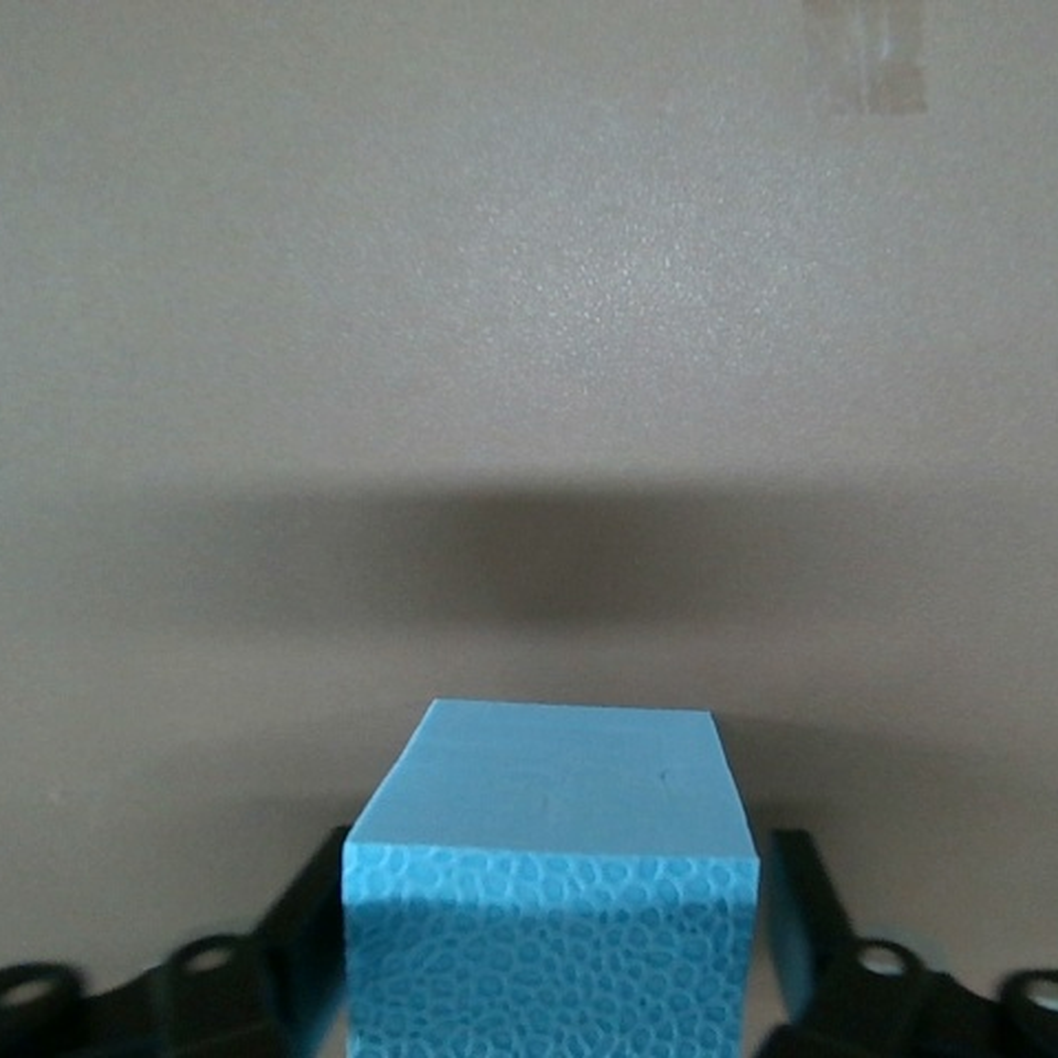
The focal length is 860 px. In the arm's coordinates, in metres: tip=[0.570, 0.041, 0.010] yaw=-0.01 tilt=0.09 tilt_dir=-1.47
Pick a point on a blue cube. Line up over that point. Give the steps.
Blue cube: at (554, 880)
Going straight down, the gripper lands at: (572, 861)
Offset right in the picture: about -0.001 m
Offset up in the picture: about 0.016 m, after correcting for the viewing angle (in raw pixels, the point is below the landing spot)
Picture right, in the arm's axes = (cos(yaw), sin(yaw)) = (cos(-0.01), sin(-0.01)) = (1.000, -0.010)
Picture up, in the arm's axes = (-sin(yaw), cos(yaw)) = (0.010, 1.000)
Move = offset right * picture right + offset up * picture up = -0.001 * (1.000, -0.010) + 0.016 * (0.010, 1.000) = (-0.001, 0.016) m
Target = tip + move = (0.570, 0.041) + (-0.001, 0.016) = (0.569, 0.057) m
Length of the move = sqrt((-0.001)^2 + 0.016^2) = 0.016 m
Lined up to begin with (within 0.02 m)? 0.016 < 0.02, so yes
